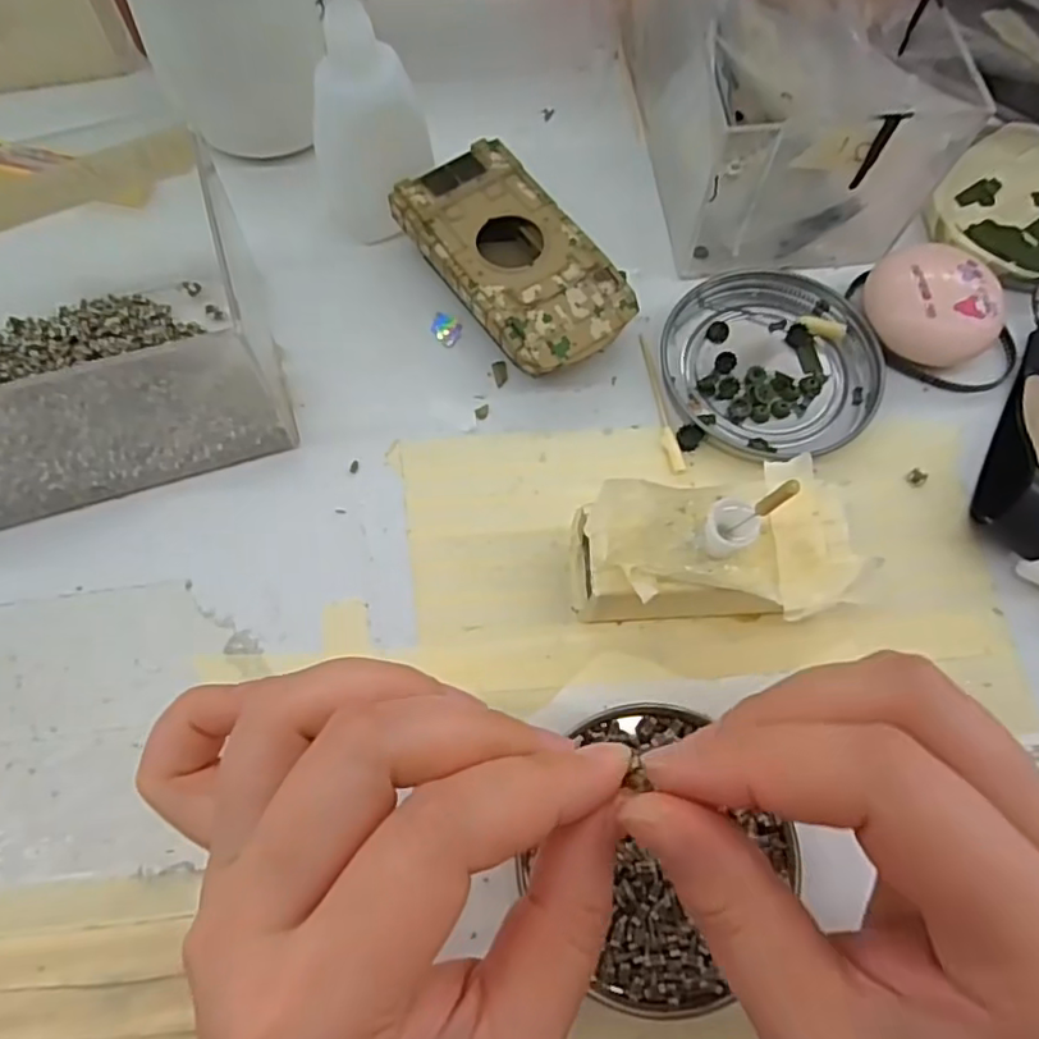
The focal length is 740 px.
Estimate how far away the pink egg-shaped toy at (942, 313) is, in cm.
27.6
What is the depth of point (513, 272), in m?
0.269
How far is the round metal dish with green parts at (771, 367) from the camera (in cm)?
27.7
